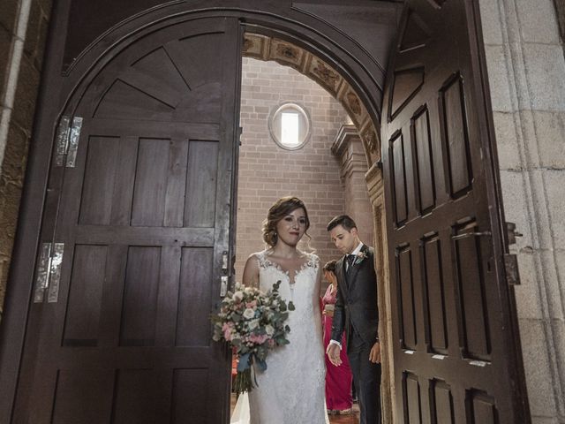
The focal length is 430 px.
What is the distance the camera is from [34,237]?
2600 mm

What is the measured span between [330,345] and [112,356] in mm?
2079

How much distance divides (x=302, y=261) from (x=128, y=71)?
193cm

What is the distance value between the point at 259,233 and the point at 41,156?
6534 millimetres

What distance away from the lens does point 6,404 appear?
7.72 ft

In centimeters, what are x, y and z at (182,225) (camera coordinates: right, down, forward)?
(-64, 9, 273)

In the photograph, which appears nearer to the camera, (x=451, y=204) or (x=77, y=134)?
(x=451, y=204)

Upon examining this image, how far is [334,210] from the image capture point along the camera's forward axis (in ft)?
31.2

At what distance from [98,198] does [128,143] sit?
0.41 metres

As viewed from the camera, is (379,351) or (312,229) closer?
(379,351)

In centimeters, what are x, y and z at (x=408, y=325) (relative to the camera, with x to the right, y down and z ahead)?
(78, 70, 262)

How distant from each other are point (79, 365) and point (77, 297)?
1.30 ft

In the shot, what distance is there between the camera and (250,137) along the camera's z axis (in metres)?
9.62

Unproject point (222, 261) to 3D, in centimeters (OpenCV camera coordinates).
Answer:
(-38, 32, 269)

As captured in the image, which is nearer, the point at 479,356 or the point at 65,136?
the point at 479,356

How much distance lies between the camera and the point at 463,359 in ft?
6.59

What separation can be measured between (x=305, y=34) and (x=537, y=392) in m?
2.73

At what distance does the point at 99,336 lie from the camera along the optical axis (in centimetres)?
253

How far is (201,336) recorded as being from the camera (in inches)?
103

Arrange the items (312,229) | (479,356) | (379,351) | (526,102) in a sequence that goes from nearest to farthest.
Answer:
(479,356) < (526,102) < (379,351) < (312,229)

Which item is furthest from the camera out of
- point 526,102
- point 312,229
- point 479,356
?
point 312,229

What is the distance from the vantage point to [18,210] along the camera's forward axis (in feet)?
8.59

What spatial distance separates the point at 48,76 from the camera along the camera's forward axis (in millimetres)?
2908
